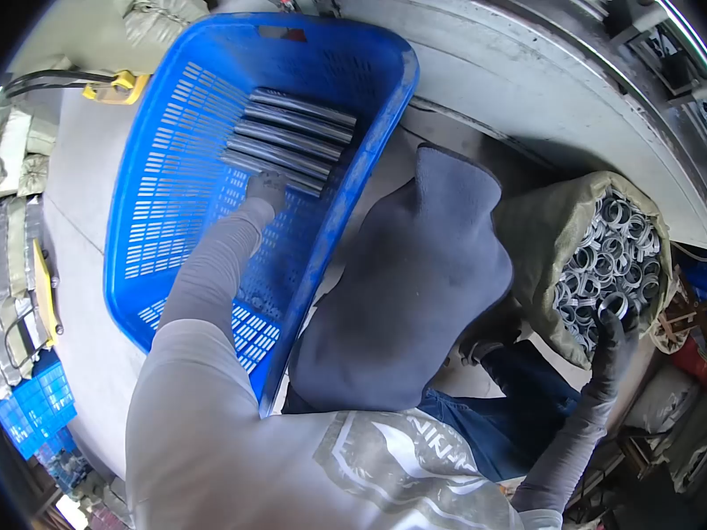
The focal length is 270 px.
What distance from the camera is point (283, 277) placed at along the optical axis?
80.8 cm

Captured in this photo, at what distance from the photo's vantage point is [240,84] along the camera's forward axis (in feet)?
2.037

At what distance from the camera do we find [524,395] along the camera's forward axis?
0.457m

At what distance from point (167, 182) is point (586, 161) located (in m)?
1.018

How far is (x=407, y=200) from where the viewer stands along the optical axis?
26.1cm

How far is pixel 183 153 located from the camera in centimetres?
60.4

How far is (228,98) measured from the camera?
635mm

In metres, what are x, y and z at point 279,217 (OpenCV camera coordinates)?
(-0.228, -0.147, 0.805)

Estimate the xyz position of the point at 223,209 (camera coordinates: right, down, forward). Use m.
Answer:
(-0.450, -0.192, 0.847)

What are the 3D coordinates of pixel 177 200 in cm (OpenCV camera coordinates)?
(-52.9, -19.7, 67.7)

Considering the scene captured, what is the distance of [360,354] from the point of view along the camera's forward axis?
29.3cm

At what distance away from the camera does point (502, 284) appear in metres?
0.258

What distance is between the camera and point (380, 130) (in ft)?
1.128
